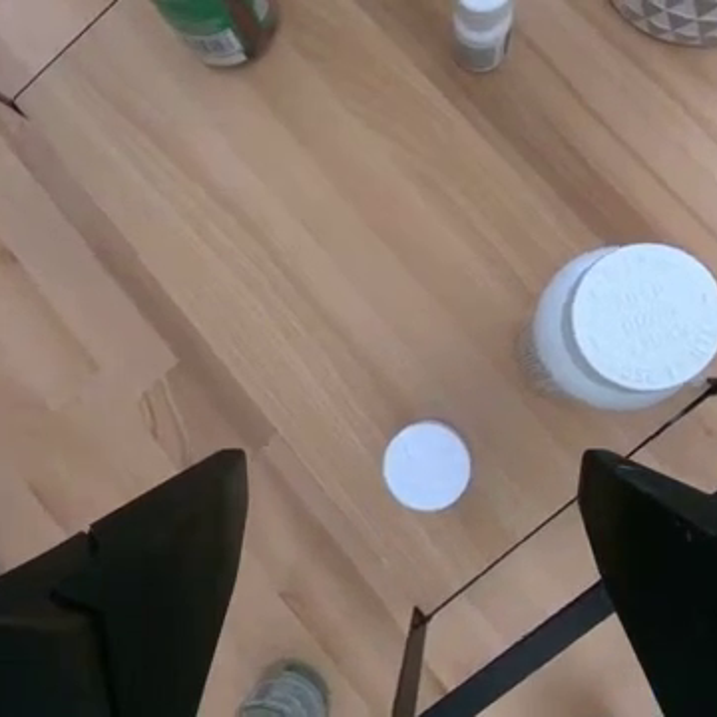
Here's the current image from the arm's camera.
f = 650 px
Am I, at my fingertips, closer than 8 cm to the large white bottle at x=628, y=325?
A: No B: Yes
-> A
